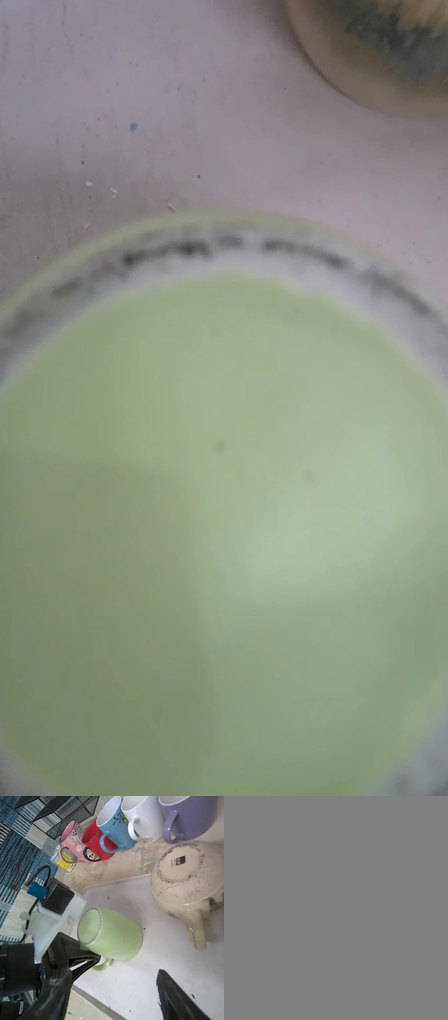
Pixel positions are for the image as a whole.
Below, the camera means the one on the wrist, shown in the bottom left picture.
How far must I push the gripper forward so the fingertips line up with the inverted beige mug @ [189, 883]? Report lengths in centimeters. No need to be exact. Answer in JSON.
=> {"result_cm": 7}
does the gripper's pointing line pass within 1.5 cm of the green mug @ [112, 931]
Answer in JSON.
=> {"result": false}
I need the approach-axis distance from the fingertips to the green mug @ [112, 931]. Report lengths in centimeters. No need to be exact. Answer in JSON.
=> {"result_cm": 10}
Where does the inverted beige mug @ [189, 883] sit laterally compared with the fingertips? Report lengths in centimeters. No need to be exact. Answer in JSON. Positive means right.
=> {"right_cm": 9}
